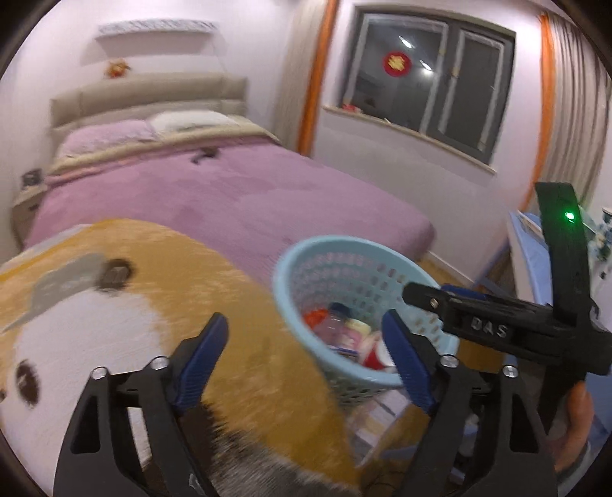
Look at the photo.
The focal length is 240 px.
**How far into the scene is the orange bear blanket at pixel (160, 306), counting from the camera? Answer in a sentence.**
The orange bear blanket at pixel (160, 306) has a depth from the camera of 18.3 centimetres.

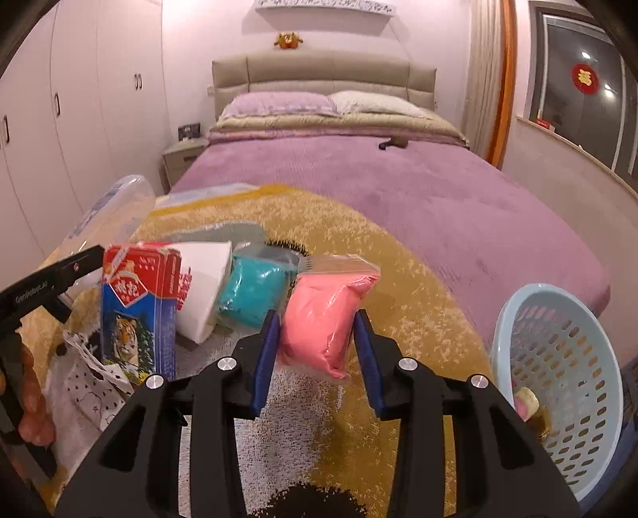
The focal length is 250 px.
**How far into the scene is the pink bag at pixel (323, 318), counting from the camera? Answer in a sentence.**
The pink bag at pixel (323, 318) has a depth from the camera of 11.0 centimetres.

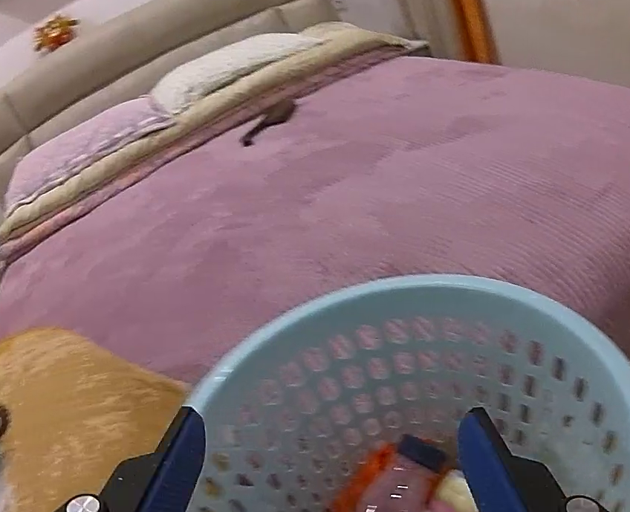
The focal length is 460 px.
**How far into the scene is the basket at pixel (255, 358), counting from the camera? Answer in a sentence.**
The basket at pixel (255, 358) has a depth from the camera of 29.2 centimetres.

